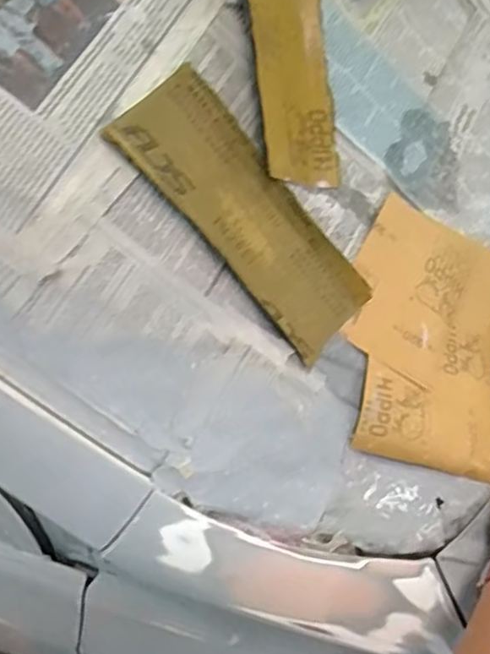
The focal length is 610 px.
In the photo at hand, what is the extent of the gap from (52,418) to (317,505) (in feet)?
0.705

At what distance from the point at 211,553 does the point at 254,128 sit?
32.2 centimetres

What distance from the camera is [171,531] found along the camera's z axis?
1.383 ft

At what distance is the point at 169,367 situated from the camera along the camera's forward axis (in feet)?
1.420

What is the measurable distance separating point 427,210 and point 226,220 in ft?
0.680

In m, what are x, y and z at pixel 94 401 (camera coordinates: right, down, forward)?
(-0.101, 0.050, 0.409)

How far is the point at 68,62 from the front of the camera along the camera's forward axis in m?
0.421

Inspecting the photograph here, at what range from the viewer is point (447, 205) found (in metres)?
0.579

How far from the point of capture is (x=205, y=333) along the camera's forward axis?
44.6 centimetres

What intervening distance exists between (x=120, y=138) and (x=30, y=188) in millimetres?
71

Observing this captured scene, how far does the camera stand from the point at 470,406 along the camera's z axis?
1.731 ft

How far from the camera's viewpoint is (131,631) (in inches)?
20.08

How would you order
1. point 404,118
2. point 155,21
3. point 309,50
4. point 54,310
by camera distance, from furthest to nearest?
point 404,118
point 309,50
point 155,21
point 54,310

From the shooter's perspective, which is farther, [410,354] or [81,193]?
[410,354]

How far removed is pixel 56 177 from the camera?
409mm

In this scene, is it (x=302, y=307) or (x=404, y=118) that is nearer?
(x=302, y=307)

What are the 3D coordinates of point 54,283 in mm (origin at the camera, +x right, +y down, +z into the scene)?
(-124, -28, 401)

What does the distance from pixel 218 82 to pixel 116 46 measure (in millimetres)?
81

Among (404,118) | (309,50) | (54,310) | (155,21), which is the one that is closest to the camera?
(54,310)

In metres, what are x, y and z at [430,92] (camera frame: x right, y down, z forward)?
(0.177, -0.224, 0.591)

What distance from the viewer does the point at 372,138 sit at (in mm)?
544

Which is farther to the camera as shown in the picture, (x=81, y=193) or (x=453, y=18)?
(x=453, y=18)

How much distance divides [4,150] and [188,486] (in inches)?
10.06
